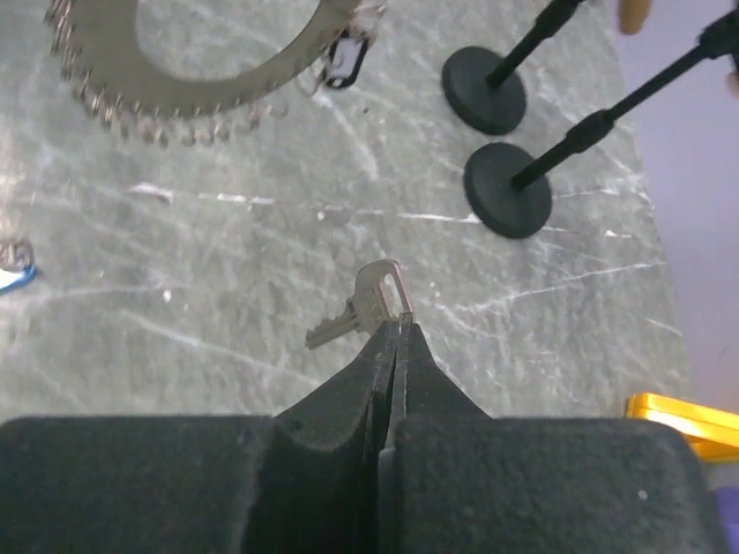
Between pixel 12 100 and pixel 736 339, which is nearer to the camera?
pixel 12 100

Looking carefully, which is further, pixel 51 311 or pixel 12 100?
pixel 12 100

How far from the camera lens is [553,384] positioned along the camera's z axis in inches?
19.37

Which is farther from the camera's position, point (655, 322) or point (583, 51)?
point (583, 51)

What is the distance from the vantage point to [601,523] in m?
0.028

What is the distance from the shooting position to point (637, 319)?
560 millimetres

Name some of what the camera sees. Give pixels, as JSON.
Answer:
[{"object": "keyring", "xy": [208, 87]}]

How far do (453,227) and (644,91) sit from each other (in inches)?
8.20

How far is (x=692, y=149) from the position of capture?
58.6cm

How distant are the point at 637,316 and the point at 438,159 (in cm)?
29.9

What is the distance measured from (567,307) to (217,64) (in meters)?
0.421

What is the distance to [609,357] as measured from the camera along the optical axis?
528mm

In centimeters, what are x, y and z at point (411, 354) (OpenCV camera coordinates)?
(1.0, 1.8, 11.5)

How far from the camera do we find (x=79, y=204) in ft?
1.274

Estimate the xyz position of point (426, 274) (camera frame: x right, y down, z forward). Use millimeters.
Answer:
(55, -3, 476)

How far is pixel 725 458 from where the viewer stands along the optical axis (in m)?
0.497

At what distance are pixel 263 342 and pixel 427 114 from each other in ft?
0.969

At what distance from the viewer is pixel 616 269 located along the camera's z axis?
0.569 m
